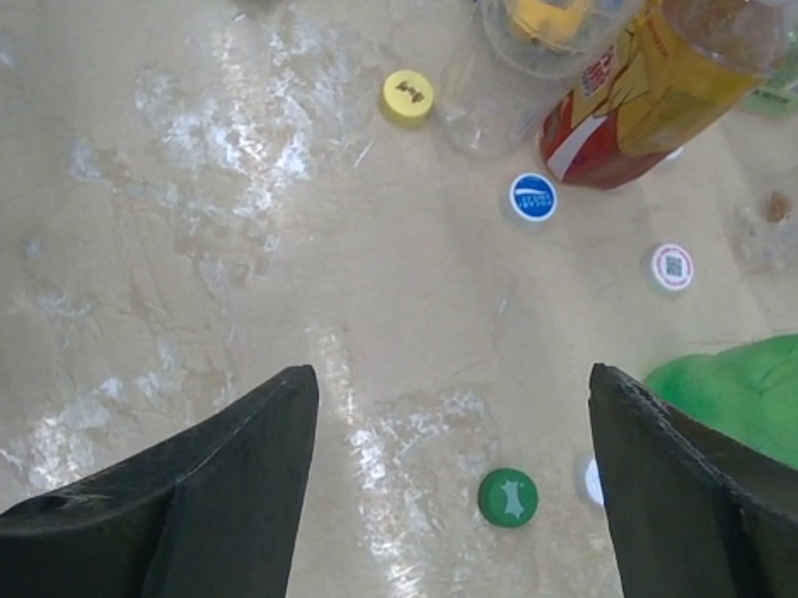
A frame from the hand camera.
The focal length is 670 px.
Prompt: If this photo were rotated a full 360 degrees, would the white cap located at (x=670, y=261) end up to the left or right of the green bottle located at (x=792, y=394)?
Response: Left.

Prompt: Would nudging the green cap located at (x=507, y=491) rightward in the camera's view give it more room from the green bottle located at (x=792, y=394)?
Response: No.

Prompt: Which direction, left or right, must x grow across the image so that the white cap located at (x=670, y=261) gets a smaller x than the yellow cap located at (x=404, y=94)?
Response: Left.

